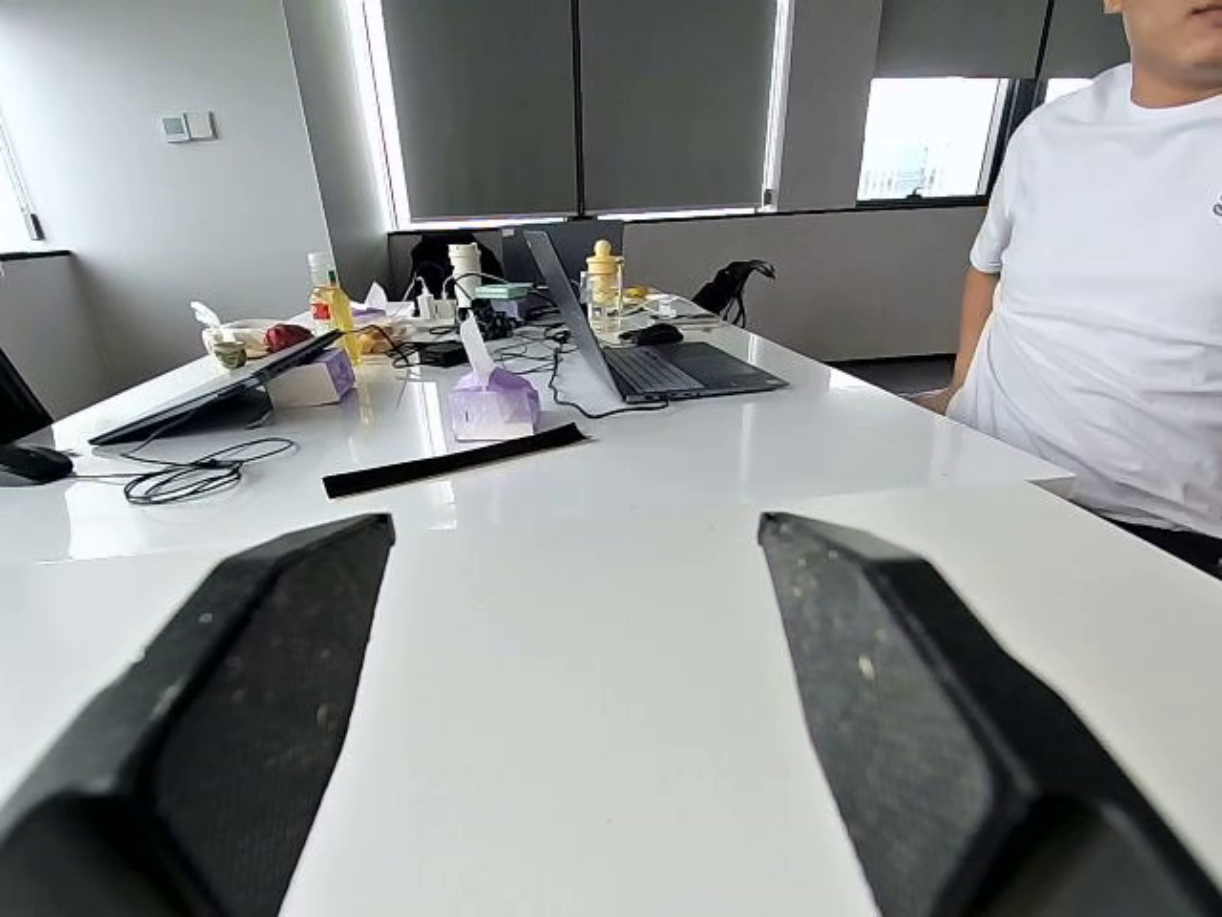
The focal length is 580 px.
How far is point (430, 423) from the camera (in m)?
0.742
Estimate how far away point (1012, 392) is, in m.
0.819
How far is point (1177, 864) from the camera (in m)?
0.041
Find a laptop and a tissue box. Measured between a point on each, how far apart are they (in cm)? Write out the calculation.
Laptop: pixel (673, 371), depth ~ 89.8 cm
Tissue box: pixel (499, 409), depth ~ 66.7 cm
Offset in the image plane ~ 25.1 cm
Depth offset = 89.8 - 66.7 = 23.1 cm
Straight-line distance = sqrt(offset in the image plane**2 + depth offset**2) = sqrt(25.1**2 + 23.1**2) = 34.1 cm
